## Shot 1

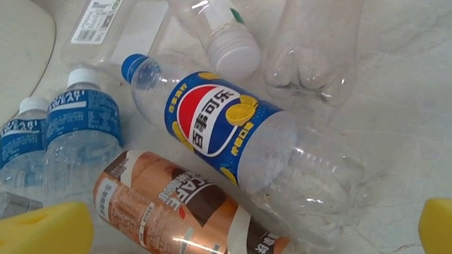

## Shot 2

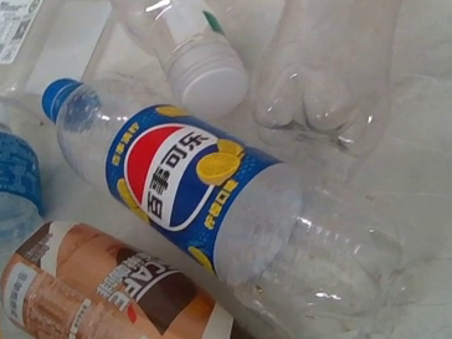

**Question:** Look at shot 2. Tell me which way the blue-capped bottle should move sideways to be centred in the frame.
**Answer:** left

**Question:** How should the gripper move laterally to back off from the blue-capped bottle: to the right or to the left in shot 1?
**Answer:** left

